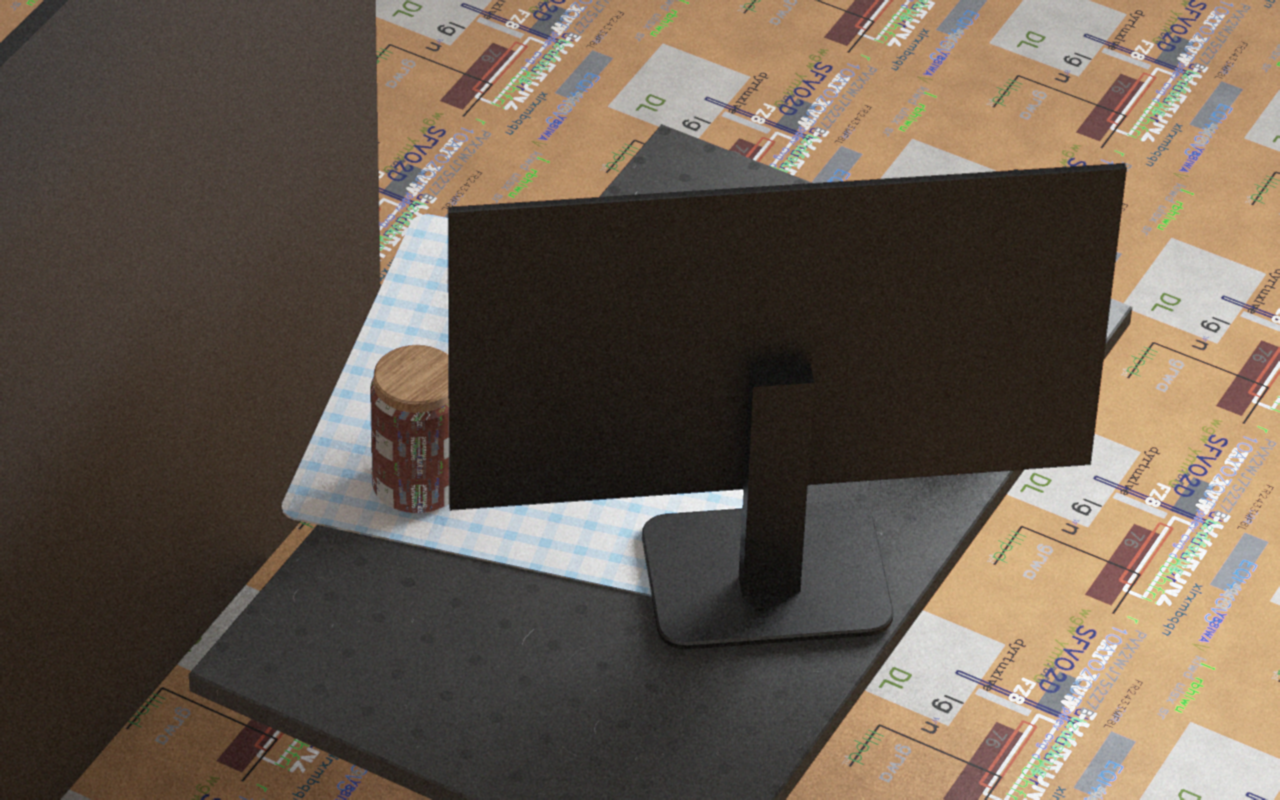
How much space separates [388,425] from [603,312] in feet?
1.082

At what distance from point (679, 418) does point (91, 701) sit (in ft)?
3.331

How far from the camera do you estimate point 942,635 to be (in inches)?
217.13

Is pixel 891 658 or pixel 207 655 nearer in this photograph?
pixel 207 655

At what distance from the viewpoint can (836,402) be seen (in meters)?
4.552

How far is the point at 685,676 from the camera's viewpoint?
15.158 feet

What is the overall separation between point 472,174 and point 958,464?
1528 mm

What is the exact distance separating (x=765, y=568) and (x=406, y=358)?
38.7 centimetres

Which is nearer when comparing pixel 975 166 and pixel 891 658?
pixel 891 658

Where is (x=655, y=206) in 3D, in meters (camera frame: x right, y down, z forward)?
(0.013, -0.167, 4.357)

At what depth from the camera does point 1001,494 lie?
15.798 ft

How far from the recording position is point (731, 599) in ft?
15.332

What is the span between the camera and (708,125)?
20.044 feet

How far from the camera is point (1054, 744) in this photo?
5.405 metres

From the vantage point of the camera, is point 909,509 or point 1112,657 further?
point 1112,657

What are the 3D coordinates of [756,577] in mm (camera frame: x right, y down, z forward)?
(108, 164, 4661)

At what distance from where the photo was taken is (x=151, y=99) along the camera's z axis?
490.9cm
